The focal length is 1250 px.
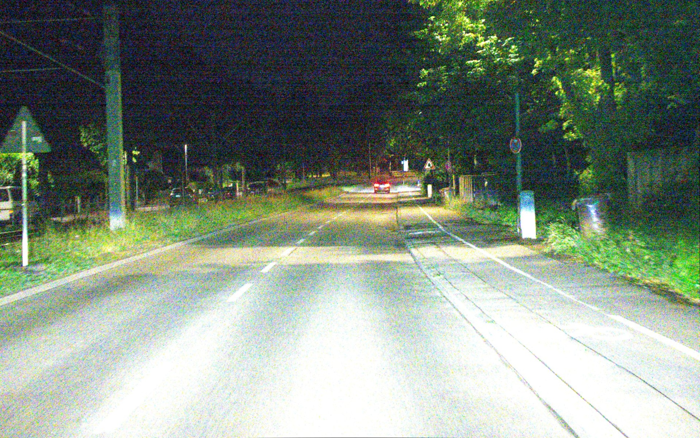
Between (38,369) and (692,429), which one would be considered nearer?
(692,429)

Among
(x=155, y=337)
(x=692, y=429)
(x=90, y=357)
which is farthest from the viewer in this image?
(x=155, y=337)

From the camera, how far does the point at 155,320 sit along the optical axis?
14.2 m

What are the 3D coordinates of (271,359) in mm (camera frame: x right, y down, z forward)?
(-675, 1268, 11014)

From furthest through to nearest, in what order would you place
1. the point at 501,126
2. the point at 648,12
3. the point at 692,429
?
the point at 501,126, the point at 648,12, the point at 692,429

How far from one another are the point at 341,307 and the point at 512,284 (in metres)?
3.04

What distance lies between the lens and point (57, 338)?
41.1 ft

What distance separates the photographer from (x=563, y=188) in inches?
1277

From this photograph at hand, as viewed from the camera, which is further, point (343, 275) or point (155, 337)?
point (343, 275)

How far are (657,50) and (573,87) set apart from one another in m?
3.51

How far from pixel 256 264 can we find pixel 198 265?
1.10 meters

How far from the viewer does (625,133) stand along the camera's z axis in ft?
91.0

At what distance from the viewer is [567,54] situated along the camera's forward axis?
27.8 meters

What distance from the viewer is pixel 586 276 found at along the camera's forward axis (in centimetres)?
1839

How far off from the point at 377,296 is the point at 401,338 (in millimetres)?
4666

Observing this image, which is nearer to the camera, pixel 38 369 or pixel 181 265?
pixel 38 369

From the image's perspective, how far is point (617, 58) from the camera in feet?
89.1

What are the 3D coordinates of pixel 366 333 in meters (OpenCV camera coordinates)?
(0.19, 1.22, 12.90)

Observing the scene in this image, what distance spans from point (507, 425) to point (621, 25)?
1686cm

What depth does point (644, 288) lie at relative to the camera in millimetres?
16059

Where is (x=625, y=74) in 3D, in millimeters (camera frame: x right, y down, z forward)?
(6088, -3055, 27388)

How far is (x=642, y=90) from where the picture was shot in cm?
2772

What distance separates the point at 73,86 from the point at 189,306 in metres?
43.0
